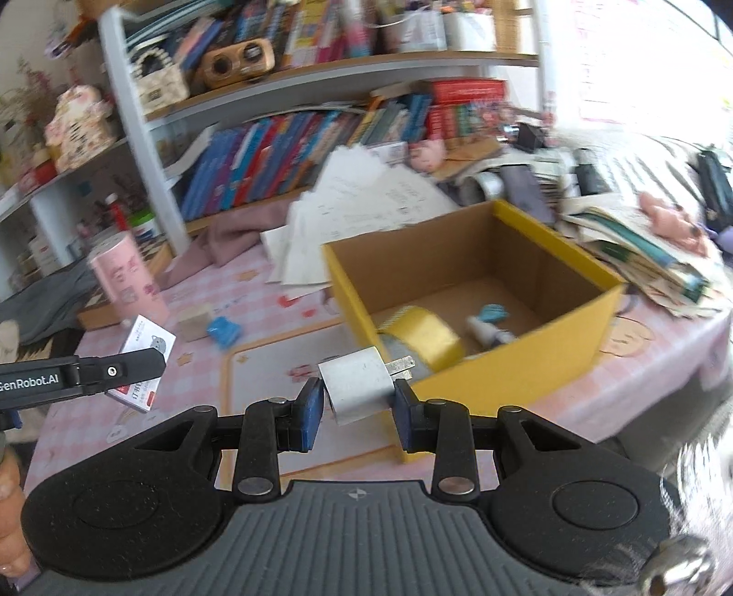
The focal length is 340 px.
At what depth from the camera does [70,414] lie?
376 mm

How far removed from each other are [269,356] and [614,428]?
1.634 ft

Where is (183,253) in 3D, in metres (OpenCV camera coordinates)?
(-0.398, -0.121, 0.722)

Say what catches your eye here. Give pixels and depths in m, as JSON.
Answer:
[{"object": "beige block", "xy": [195, 321], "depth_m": 0.452}, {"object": "crumpled blue scrap", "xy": [225, 330], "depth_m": 0.443}, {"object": "tall pink cylindrical holder", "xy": [128, 282], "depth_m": 0.441}, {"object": "white square plug adapter", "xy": [355, 385], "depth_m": 0.128}]

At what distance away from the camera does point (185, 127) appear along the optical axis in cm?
78.6

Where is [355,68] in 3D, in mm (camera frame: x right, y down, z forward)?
(4, -550, 656)

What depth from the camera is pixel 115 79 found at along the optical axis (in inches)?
17.72

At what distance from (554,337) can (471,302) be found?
0.655 feet

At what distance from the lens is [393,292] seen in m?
0.439

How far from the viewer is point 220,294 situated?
557mm

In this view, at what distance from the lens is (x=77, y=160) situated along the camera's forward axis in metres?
0.515

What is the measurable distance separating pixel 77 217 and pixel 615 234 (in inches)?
52.84

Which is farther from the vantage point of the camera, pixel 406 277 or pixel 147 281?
pixel 147 281

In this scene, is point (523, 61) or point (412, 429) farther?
point (523, 61)

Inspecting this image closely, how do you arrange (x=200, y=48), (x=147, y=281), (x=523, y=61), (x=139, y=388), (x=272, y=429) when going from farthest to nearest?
(x=523, y=61), (x=200, y=48), (x=147, y=281), (x=139, y=388), (x=272, y=429)

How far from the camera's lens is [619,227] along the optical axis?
1.414 feet

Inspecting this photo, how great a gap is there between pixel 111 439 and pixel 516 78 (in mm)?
1320

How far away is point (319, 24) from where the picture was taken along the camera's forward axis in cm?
55.7
